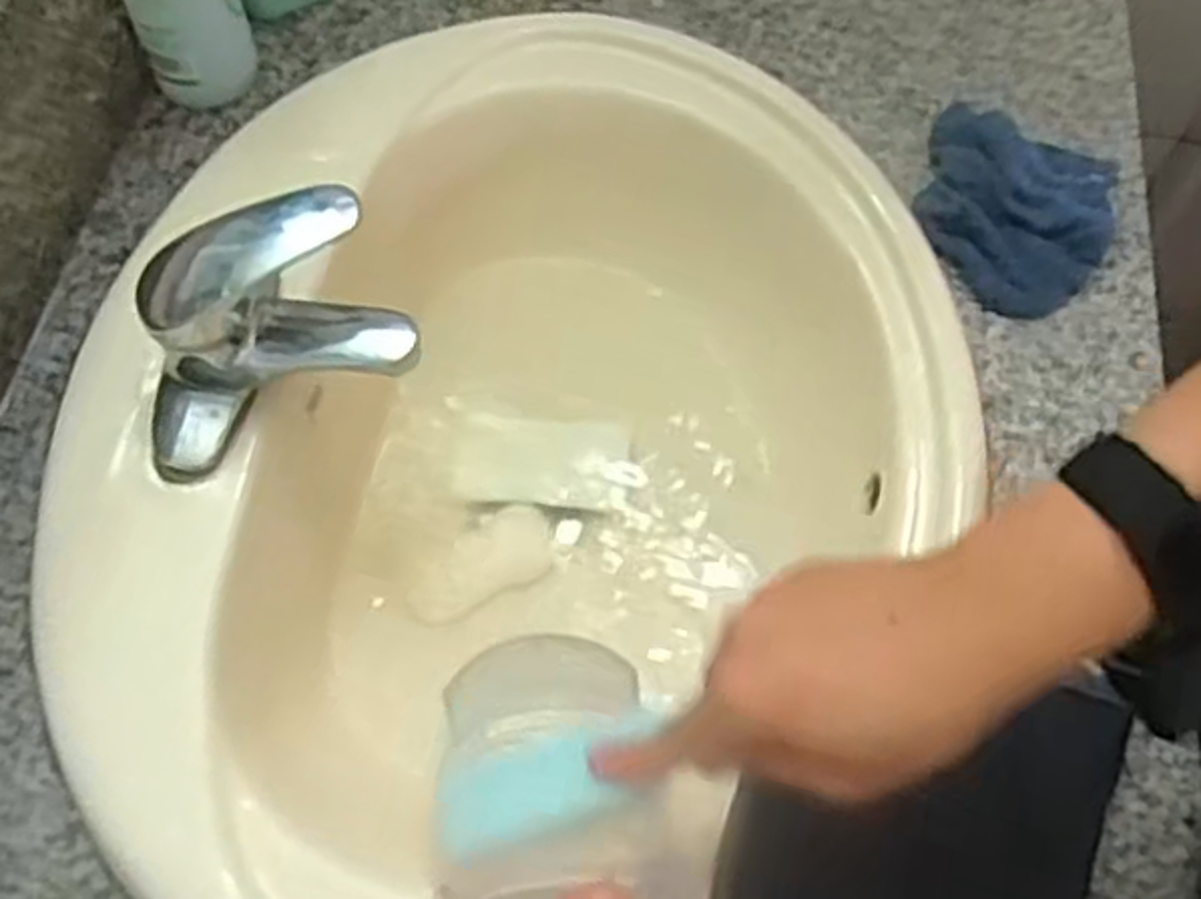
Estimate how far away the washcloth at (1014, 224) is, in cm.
67.8
